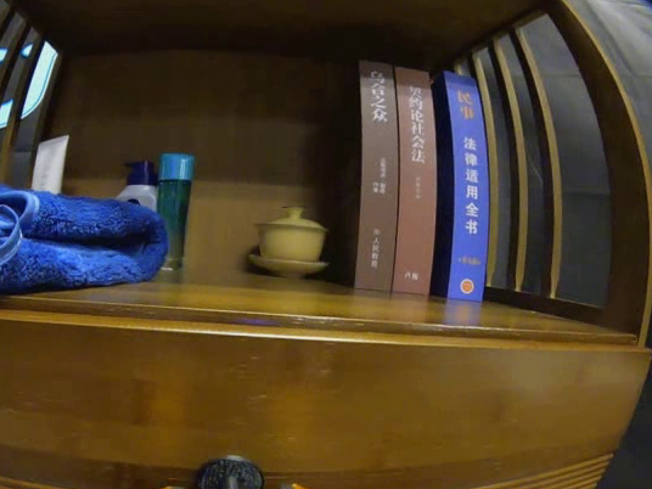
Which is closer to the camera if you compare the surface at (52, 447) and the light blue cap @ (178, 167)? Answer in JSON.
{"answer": "surface at (52, 447)"}
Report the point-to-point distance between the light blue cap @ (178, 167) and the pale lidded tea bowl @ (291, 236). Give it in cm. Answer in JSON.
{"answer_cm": 14.1}
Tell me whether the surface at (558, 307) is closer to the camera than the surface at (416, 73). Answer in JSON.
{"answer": true}
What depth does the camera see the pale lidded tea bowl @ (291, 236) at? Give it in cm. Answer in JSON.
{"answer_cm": 39.7}
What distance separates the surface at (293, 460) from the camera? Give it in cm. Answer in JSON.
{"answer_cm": 13.4}
